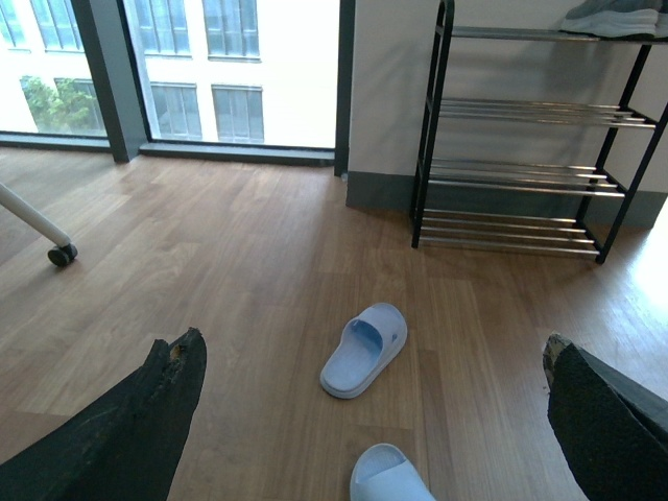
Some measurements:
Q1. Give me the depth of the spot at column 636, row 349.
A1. About 0.802 m.

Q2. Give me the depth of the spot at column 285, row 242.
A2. About 1.092 m.

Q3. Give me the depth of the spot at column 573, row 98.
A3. About 1.083 m.

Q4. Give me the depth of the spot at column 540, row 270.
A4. About 1.029 m.

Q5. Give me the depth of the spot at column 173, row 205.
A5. About 1.258 m.

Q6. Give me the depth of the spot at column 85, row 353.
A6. About 0.742 m.

